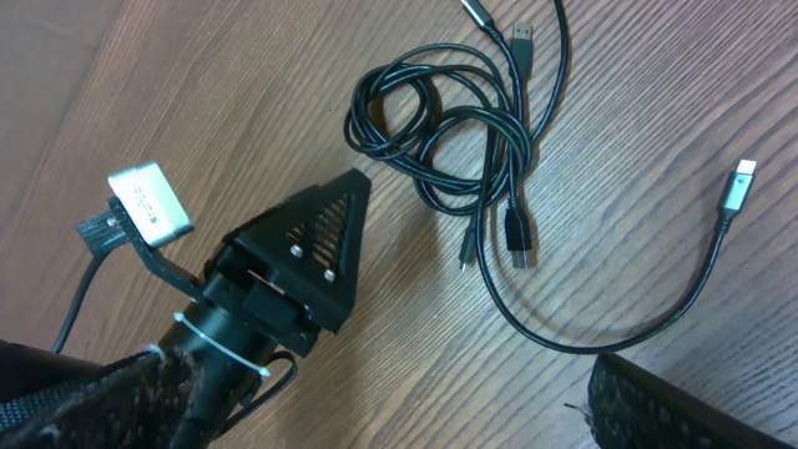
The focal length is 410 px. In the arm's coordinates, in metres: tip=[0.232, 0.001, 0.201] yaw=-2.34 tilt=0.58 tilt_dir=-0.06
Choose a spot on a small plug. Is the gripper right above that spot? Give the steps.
Small plug: at (516, 222)
Spot straight below the gripper: (511, 271)
Error right in the picture ≈ 0.004 m
Error up in the picture ≈ 0.036 m
Picture right, in the arm's axes = (cos(yaw), sin(yaw)) = (cos(-2.34), sin(-2.34)) = (-0.696, -0.718)
Picture up, in the arm's axes = (-sin(yaw), cos(yaw)) = (0.718, -0.696)
Move = error right × picture right + error up × picture up = 0.004 × (-0.696, -0.718) + 0.036 × (0.718, -0.696) = (0.023, -0.028) m
New position = tip + move = (0.232, 0.001) + (0.023, -0.028) = (0.255, -0.027) m
Length of the move = √(0.023² + (-0.028)²) = 0.036 m
Lined up (within 0.02 m)? 0.036 ≥ 0.02, so no
